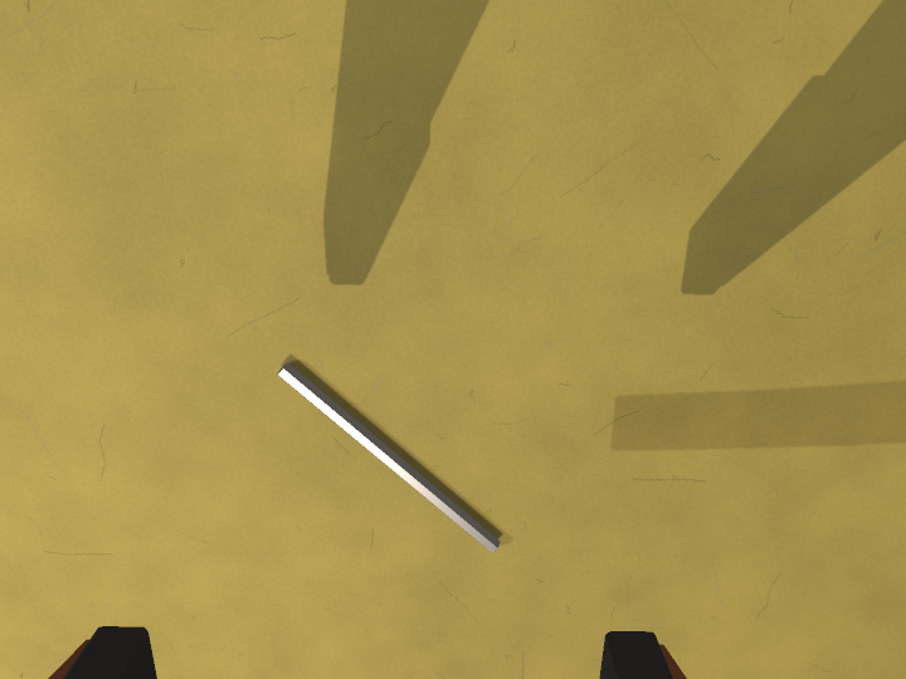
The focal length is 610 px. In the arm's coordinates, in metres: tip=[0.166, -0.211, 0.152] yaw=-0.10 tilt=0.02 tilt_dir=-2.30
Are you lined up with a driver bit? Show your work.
Driver bit: pixel (386, 455)
Where the gripper would land: (411, 434)
Error right in the image ≈ -0.006 m
Error up in the image ≈ -0.005 m
Image right, in the arm's axes = (cos(yaw), sin(yaw)) = (cos(-0.10), sin(-0.10)) = (0.995, -0.100)
Image up, in the arm's axes = (-sin(yaw), cos(yaw)) = (0.100, 0.995)
Move = error right × image right + error up × image up = -0.006 × (0.995, -0.100) + (-0.005) × (0.100, 0.995) = (-0.006, -0.004) m
Goal = tip + move = (0.166, -0.211) + (-0.006, -0.004) = (0.160, -0.215) m
Distance to move = √((-0.006)² + (-0.004)²) = 0.007 m
Lined up (within 0.02 m)? 0.007 < 0.02, so yes
